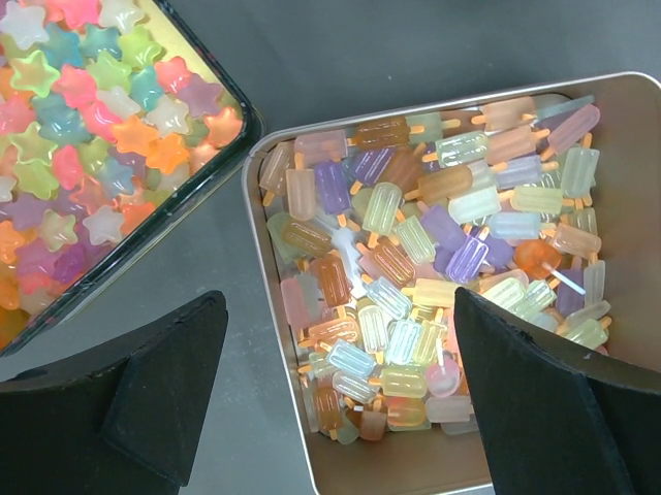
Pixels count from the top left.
- How much is the distance from the spot at 81,97 to the spot at 319,396, in millimeters? Number only.
= 204
- What's the length of the vector from the spot at 425,423 to the spot at 503,373, in millimeters? Number only.
= 163
- Estimate the distance from the camera to the spot at 319,396. Use millimeters. Number only.
= 236
- Give me the range from the camera to the spot at 500,20. Use millimeters. Number only.
= 212
